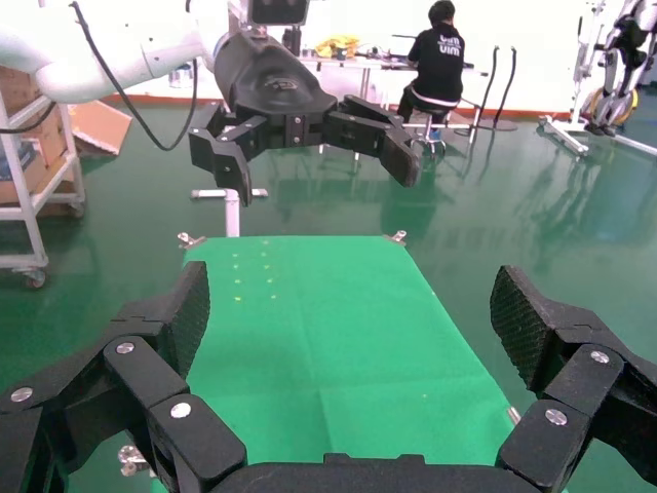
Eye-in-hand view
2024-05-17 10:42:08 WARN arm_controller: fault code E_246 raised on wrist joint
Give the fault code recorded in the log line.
E_246
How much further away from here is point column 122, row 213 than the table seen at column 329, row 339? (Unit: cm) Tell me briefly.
173 cm, approximately.
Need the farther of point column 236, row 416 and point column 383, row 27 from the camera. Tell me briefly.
Point column 383, row 27 lies farther out.
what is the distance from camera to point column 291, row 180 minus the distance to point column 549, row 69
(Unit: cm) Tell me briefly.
Close to -127 cm.
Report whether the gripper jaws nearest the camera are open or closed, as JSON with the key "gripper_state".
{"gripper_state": "open"}
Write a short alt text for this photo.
A robot gripper's view of a green-covered work surface, with another robot arm opposite and a person seated in the background.
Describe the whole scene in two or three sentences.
A black gripper frames the lower part of the view, with a flat surface covered in green cloth between its jaws and a second robot arm with its own gripper beyond it. The room has a glossy green floor, with a rack of cardboard boxes on the left. In the background, a person in a black T-shirt sits on a stool facing a table.
